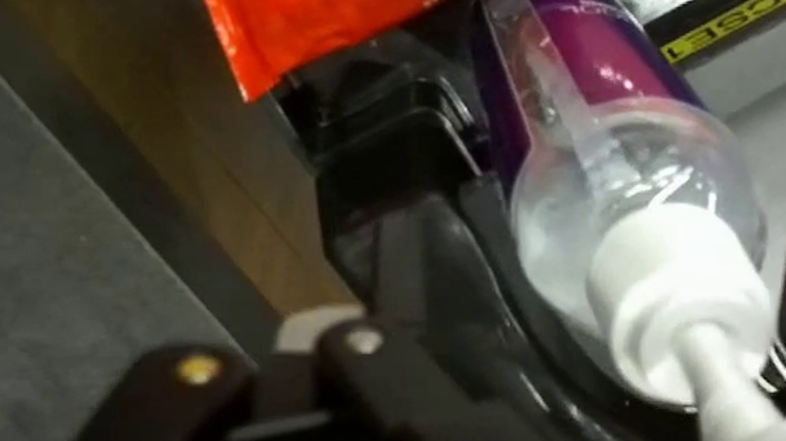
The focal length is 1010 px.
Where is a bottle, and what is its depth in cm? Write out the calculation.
Location: (621, 161)
Edges: (532, 287), (760, 208)
Size in pixels = √((760 − 532)² + (287 − 208)²) = 241 px
Physical size ≈ 4.3 cm
Distance from the camera = focal length × physical size ÷ size in pixels = 1010 × 4.3 ÷ 241 = 18.0 cm
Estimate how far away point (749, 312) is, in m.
0.153
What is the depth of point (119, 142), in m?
0.320
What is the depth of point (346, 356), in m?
0.118
